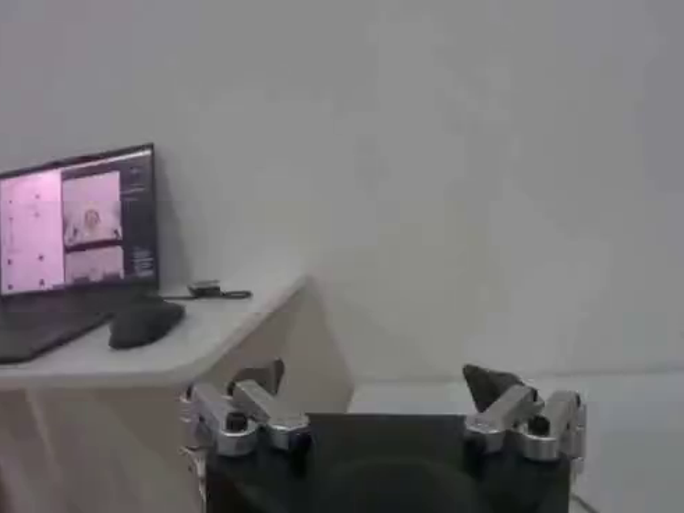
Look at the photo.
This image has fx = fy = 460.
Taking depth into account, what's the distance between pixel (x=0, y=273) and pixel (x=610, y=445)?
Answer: approximately 100.9 centimetres
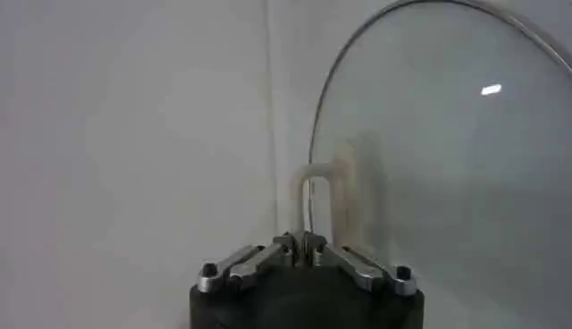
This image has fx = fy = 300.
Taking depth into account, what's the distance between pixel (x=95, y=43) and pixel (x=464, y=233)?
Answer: approximately 58.2 centimetres
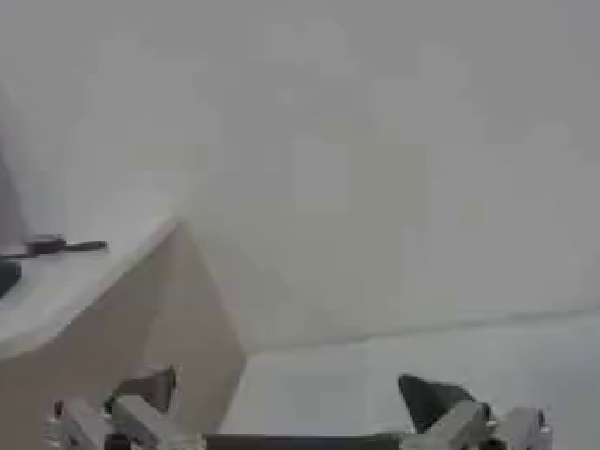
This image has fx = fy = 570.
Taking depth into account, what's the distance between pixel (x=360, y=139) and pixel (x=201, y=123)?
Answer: approximately 19.2 centimetres
